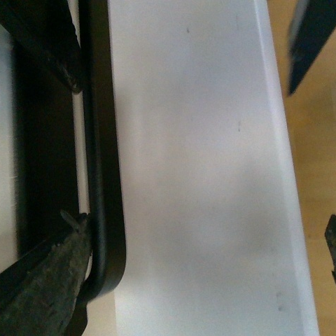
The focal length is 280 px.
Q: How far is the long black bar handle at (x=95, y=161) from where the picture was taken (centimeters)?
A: approx. 9.5 cm
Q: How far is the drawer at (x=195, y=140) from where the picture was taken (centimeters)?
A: approx. 26.3 cm
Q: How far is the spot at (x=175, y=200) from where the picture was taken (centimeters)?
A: approx. 26.8 cm
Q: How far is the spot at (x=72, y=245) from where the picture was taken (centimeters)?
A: approx. 8.5 cm
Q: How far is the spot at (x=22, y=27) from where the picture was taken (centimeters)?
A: approx. 8.0 cm
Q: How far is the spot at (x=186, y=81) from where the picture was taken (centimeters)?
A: approx. 27.2 cm
